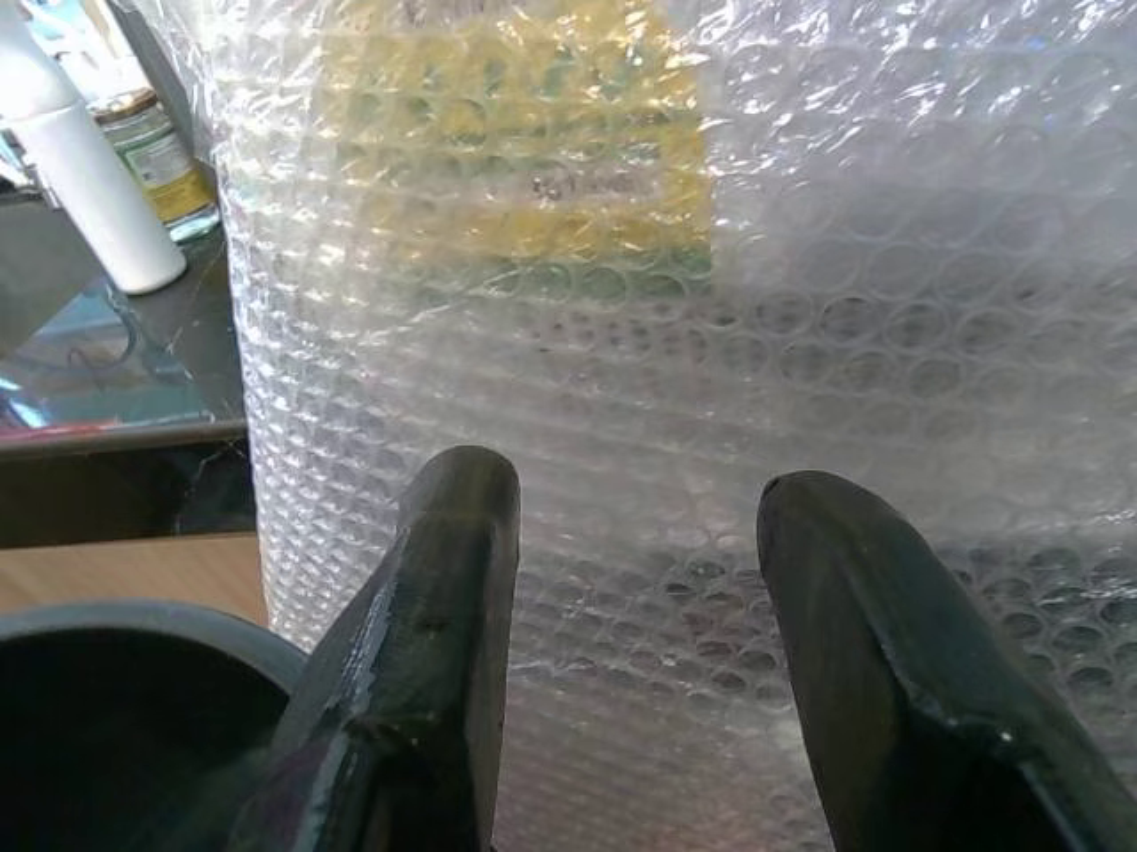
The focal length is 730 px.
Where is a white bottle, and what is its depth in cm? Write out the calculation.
Position in the image: (82, 180)
Edge pixels: (38, 177), (102, 133)
Apparent span = √((102 − 38)² + (177 − 133)²) = 78 px
Physical span ≈ 5.8 cm
Depth = focal length × physical span ÷ apparent span = 730 × 5.8 ÷ 78 = 54.3 cm
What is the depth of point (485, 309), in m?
0.139
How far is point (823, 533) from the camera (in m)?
0.080
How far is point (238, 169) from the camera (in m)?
0.147
